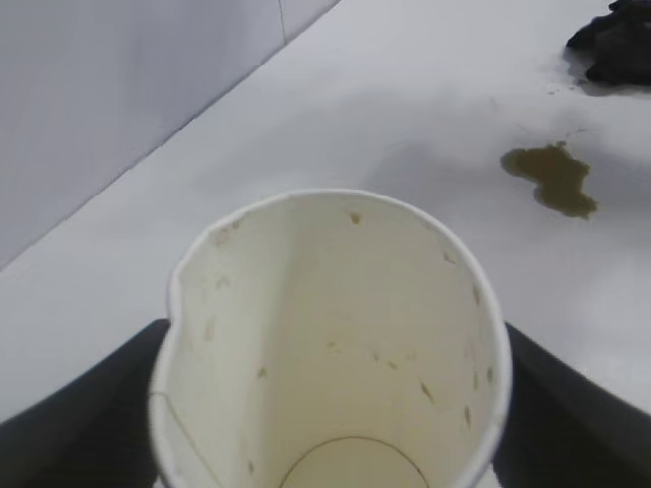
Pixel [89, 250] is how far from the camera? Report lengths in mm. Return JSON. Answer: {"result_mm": 342}
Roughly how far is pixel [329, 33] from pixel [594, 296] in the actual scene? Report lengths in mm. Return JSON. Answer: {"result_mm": 344}
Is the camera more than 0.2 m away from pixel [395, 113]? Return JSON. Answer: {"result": true}
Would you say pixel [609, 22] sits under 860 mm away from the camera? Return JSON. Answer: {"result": true}
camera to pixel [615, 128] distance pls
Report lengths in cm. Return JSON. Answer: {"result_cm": 36.4}
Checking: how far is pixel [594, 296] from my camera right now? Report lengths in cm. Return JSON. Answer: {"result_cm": 27.9}
